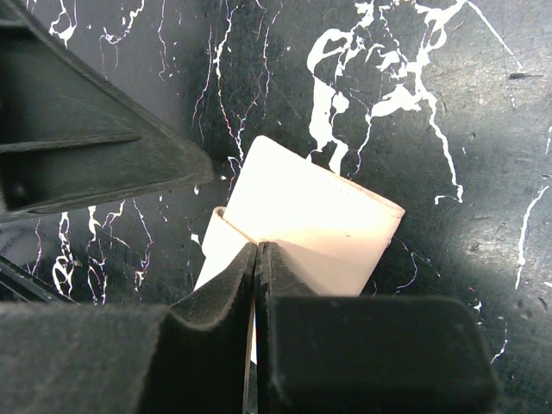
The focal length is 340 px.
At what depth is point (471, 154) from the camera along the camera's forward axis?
0.422 feet

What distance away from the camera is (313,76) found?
0.152m

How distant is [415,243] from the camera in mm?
144

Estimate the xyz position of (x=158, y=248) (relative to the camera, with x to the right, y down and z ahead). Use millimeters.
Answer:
(-76, 25, 218)

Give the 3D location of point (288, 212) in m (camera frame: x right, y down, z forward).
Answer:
(0.005, 0.001, 0.152)

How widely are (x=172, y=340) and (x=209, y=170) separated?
5.00 inches

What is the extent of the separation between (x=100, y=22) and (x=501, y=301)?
261mm

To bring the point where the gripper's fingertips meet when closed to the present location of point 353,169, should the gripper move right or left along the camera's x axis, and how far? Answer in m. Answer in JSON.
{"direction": "right", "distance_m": 0.042}

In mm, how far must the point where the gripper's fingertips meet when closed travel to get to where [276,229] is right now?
13

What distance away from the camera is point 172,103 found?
19.2 cm

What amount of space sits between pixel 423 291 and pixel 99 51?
232 millimetres

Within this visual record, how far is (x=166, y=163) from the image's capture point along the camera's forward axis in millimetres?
143

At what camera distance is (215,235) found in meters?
0.173

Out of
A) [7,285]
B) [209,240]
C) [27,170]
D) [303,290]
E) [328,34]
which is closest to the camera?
[303,290]

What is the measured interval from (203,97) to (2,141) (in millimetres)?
93

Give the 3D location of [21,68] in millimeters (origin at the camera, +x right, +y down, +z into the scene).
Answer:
(-88, -49, 116)

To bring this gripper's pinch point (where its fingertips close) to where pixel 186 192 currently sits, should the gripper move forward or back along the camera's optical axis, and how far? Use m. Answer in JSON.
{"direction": "forward", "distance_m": 0.049}

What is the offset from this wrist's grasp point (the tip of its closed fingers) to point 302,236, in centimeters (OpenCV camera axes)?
(1.9, -0.5, 0.0)

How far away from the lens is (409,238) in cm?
14.5

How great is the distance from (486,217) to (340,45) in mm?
92

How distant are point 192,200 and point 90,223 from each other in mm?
103

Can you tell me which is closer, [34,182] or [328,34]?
[34,182]

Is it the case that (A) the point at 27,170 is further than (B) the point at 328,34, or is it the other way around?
(B) the point at 328,34

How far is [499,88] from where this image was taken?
0.121 meters

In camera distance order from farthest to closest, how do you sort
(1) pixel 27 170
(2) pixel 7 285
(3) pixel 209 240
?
(2) pixel 7 285, (3) pixel 209 240, (1) pixel 27 170

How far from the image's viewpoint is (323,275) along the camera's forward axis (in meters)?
0.148

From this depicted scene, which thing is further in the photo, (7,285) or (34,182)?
(7,285)
